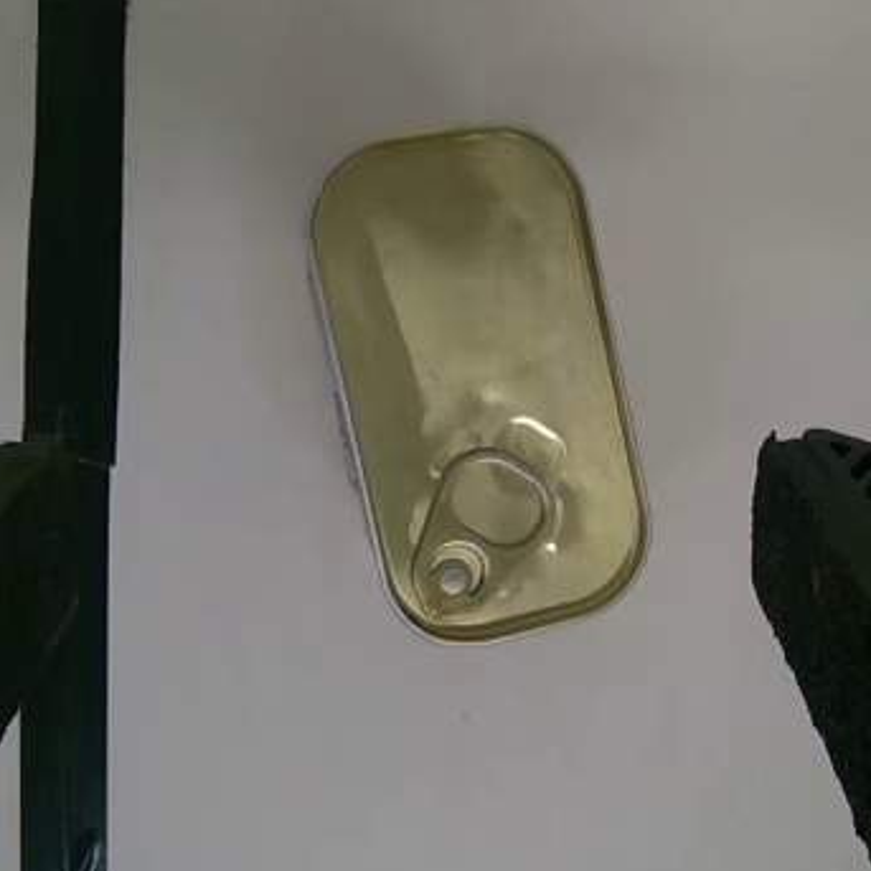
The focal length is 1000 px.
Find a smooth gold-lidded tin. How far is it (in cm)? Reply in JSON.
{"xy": [460, 275], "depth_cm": 19.6}
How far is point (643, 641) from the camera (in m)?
0.258
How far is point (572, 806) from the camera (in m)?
0.253
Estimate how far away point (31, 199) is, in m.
0.222
